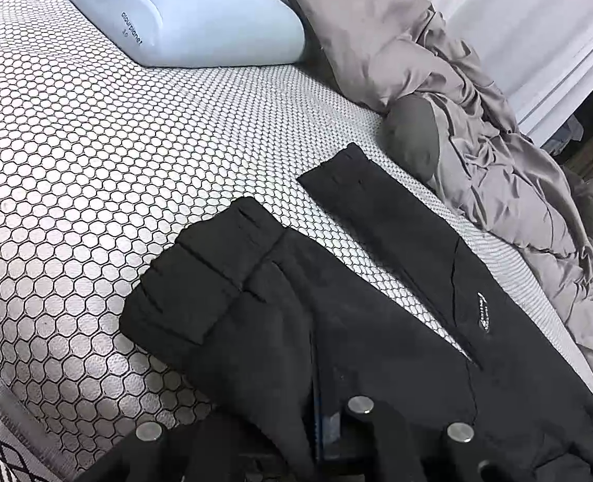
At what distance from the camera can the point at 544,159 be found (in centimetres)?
71.6

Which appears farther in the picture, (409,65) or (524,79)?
(524,79)

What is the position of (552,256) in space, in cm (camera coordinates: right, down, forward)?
(63.8, 2.3, 61.2)

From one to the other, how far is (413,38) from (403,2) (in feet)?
0.35

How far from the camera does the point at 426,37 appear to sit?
69.3 cm

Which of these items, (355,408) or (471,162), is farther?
(471,162)

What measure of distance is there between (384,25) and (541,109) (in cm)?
134.9

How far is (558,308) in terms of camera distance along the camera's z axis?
58.1cm

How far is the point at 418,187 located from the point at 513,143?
0.51 metres

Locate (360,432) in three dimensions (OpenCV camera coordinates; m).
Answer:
(0.016, 0.047, 0.067)

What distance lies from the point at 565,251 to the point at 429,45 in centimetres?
66.1

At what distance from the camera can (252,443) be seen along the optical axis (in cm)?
6.4

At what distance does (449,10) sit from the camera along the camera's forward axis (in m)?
1.32

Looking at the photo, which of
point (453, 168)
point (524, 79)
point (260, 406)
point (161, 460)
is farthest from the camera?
point (524, 79)

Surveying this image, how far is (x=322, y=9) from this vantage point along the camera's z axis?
552mm

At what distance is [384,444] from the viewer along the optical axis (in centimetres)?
5.8

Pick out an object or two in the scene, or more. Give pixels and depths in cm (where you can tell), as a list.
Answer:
- white mattress [69,180]
- pants [366,306]
- crumpled duvet [497,154]: 69.8 cm
- pillow [189,8]

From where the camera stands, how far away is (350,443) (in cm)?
6.4
